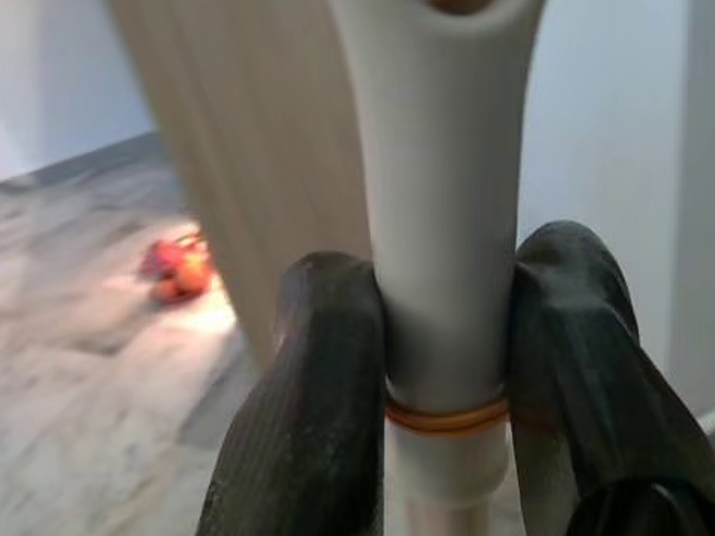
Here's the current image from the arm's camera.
Farther one, the point at [195, 110] or the point at [375, 227]? point at [195, 110]
Give me the range from the camera to the point at [421, 491]. Give it in inches. Digits only. 4.1
The point at [375, 227] and the point at [448, 510]: distance in inches? Digits only. 2.2
What is the distance between the camera and the point at [282, 131] in inches? Digits only. 33.7
Nearer to camera: the point at [448, 510], or the point at [208, 107]? point at [448, 510]
What is the distance between the camera and the point at [488, 457] in inches? Digits only. 3.9
